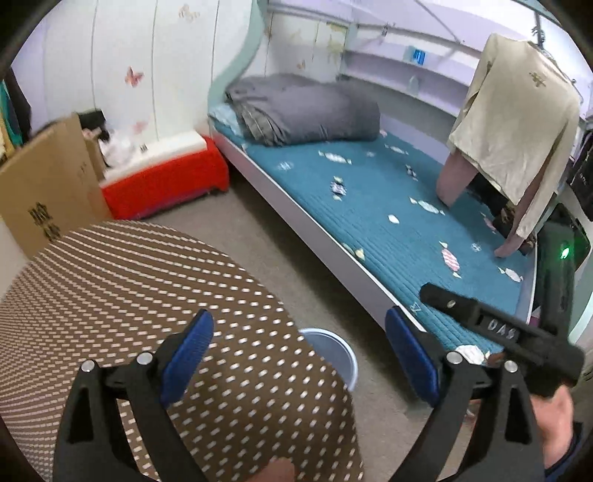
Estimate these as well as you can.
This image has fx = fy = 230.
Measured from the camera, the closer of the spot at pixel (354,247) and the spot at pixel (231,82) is the spot at pixel (354,247).
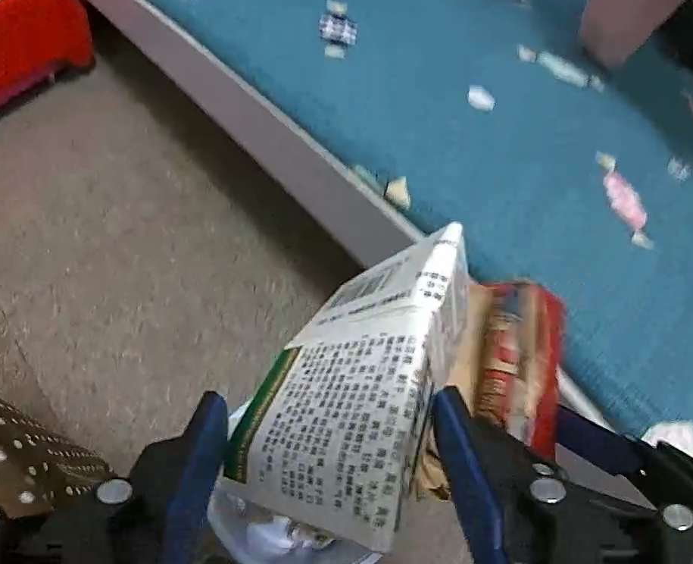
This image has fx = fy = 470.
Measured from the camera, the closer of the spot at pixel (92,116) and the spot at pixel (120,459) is the spot at pixel (120,459).
